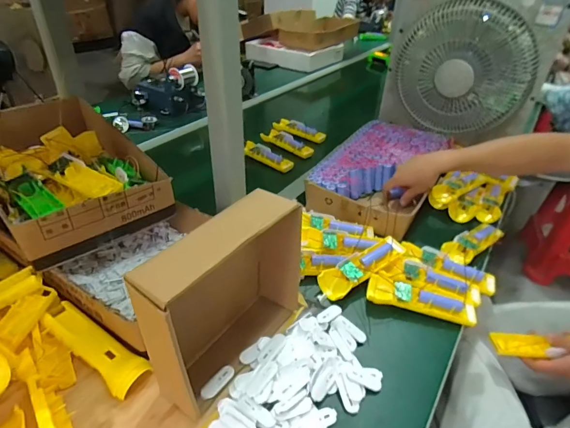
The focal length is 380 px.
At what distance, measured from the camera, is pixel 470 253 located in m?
0.683

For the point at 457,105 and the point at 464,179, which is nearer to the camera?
the point at 464,179

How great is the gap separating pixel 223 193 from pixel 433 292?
14.92 inches

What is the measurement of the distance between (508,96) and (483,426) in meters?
0.694

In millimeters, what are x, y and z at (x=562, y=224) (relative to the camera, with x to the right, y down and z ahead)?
(1184, 44, 1614)

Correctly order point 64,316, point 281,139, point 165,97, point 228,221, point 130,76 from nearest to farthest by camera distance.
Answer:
1. point 228,221
2. point 64,316
3. point 281,139
4. point 165,97
5. point 130,76

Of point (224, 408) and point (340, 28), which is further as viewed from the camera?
point (340, 28)

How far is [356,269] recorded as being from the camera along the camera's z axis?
0.611 meters

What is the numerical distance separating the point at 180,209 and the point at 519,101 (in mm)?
793

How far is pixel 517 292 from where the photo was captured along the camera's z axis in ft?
5.579

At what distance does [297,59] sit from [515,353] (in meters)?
1.410

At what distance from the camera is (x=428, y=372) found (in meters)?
0.510

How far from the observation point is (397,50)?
95.6cm

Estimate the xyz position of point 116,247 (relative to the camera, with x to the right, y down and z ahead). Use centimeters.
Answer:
(-28.0, 5.5, 63.0)

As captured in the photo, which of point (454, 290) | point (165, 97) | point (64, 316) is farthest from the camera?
point (165, 97)

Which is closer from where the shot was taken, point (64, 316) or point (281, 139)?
point (64, 316)

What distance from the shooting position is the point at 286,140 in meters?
1.038

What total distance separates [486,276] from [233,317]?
0.429 meters

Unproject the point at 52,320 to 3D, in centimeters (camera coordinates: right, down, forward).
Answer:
(-30.5, 13.9, 49.6)

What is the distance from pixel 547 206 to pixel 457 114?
1.071 metres

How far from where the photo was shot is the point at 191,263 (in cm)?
36.3

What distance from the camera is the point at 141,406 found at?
1.455ft

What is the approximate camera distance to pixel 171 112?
3.972 ft
